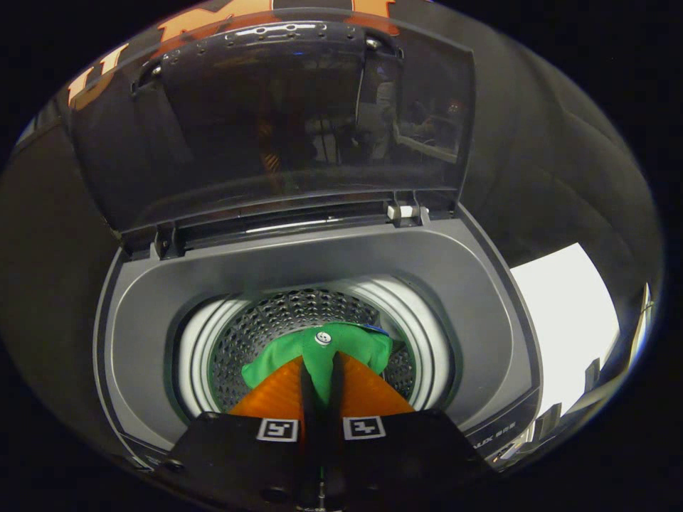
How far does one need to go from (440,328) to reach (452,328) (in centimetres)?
1.7

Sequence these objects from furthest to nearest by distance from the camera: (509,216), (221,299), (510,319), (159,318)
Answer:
(509,216) > (221,299) > (159,318) > (510,319)

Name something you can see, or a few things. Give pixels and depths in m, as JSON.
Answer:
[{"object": "washing machine", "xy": [316, 263], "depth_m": 0.211}, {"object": "green garment", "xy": [326, 352], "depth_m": 0.130}]

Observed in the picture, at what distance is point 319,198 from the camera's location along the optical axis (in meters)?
0.198

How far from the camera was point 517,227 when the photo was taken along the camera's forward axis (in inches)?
32.36

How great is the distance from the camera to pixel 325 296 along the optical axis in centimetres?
23.8

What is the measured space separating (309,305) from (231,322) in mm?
86

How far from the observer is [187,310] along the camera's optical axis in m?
0.201

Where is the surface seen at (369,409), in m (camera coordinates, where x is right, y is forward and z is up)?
(0.014, 0.077, -0.073)

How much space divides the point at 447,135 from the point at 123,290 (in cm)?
33.8

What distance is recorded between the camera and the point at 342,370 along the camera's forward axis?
11.2 cm

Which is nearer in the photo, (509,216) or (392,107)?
(392,107)

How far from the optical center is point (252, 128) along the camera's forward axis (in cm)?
14.1

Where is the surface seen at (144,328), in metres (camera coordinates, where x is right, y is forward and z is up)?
(-0.180, 0.147, -0.076)

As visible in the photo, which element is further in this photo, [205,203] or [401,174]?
[401,174]

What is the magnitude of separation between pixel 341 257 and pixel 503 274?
0.492 ft

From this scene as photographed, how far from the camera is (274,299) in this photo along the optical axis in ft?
0.758

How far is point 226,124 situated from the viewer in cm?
13.3
